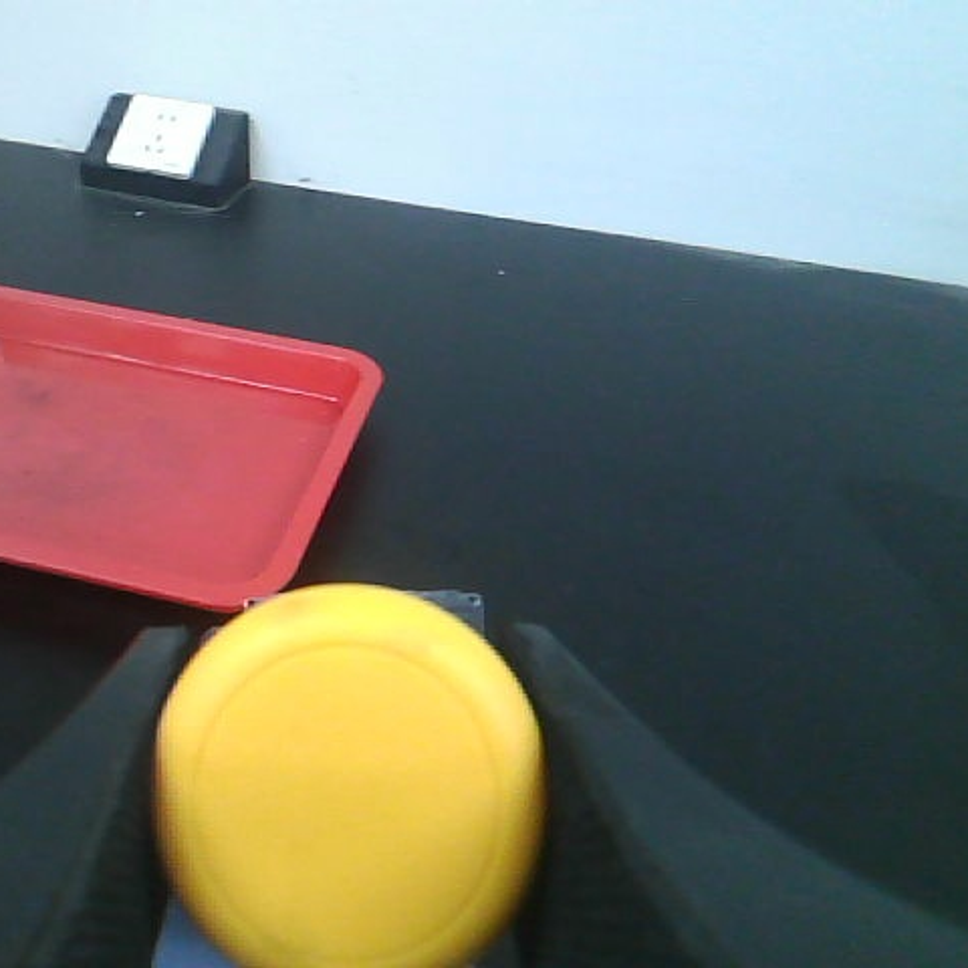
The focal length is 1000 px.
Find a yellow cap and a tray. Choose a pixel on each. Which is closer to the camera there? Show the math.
Yellow cap: at (349, 797), depth ≈ 8.6 cm
Tray: at (126, 448), depth ≈ 62.8 cm
Compare the depths: 8.6 < 62.8
Answer: yellow cap
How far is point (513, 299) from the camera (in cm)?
83.5
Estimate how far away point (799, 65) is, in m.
0.84
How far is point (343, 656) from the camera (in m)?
0.09
